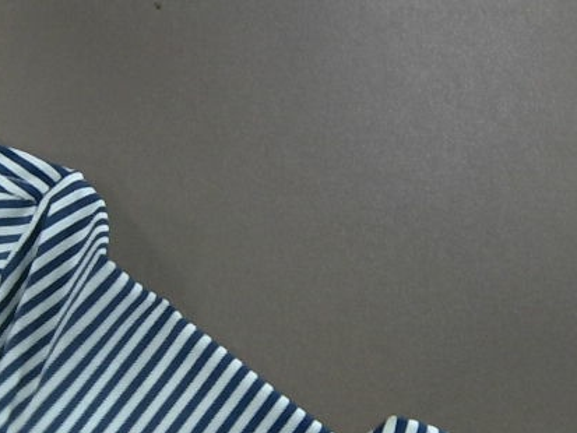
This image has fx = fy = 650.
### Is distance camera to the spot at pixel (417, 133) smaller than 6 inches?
Nope

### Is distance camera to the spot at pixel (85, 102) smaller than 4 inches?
Nope

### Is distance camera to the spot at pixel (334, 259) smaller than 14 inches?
Yep

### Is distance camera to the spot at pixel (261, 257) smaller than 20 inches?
Yep

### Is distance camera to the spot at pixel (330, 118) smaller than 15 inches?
Yep

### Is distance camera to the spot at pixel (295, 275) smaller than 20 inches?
Yep

